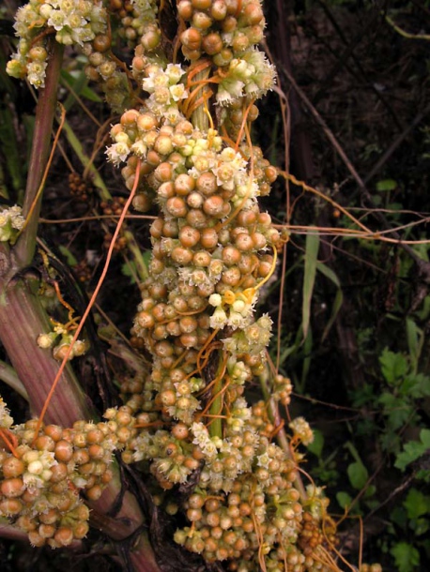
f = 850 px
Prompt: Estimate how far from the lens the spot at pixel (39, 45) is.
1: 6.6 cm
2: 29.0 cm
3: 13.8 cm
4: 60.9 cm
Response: 3

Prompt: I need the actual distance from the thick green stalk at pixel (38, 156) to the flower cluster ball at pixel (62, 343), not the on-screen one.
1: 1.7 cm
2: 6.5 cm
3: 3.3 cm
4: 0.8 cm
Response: 3

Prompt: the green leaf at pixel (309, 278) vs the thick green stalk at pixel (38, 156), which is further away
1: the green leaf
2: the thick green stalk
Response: 1

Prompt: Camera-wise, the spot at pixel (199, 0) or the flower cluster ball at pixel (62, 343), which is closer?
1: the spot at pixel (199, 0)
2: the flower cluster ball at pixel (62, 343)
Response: 1

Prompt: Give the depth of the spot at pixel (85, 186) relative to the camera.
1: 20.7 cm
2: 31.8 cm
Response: 1

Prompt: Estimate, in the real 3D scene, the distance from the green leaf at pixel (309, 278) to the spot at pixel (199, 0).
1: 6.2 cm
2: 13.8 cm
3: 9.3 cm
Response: 3

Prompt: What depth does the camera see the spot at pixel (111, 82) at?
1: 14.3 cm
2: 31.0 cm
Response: 1

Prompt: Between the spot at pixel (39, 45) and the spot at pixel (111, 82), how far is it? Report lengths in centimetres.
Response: 1.3 cm

